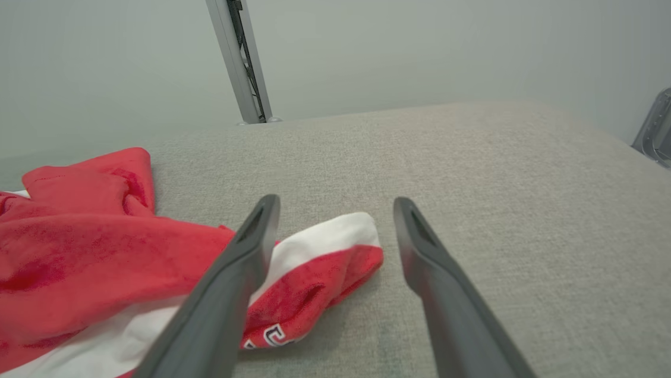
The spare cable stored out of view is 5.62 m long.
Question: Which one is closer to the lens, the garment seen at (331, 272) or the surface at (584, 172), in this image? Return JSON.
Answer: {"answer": "garment seen at (331, 272)"}

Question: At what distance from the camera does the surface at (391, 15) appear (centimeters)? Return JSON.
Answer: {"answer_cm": 57.6}

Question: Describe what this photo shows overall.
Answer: A crumpled red and white piece of fabric lies on a plain, light grey-beige surface, with two dark gripper fingers reaching in from the bottom of the view. Behind it are a pale, plain backdrop and an upright metal post, and part of a dark object shows at the right edge.

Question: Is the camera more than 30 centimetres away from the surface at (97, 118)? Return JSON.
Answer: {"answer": true}

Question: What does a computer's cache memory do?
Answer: It keeps frequently used data close to the processor so it can be reached faster.

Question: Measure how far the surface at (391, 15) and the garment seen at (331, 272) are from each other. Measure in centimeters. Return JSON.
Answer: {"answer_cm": 60.4}

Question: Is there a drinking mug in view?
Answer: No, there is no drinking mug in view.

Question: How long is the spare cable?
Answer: It is 5.62 m long.

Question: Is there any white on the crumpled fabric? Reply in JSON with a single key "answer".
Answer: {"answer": "yes"}

